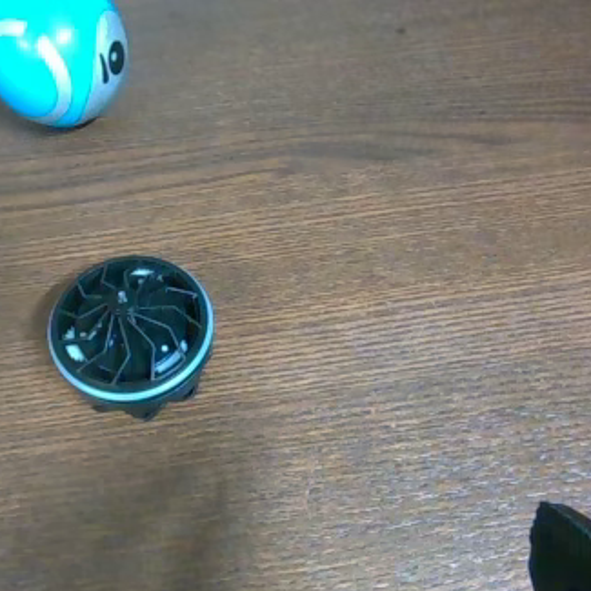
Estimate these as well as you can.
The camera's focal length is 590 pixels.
Which border of the image, left or right, is farther from the black finned disc?
Options: left | right
Answer: right
If the two vertical halves of the frame changed places, would the black finned disc be found to the left of the centre line?
Options: yes | no
Answer: no
Which side of the photo is the blue ball not on, left or right?
Options: right | left
Answer: right
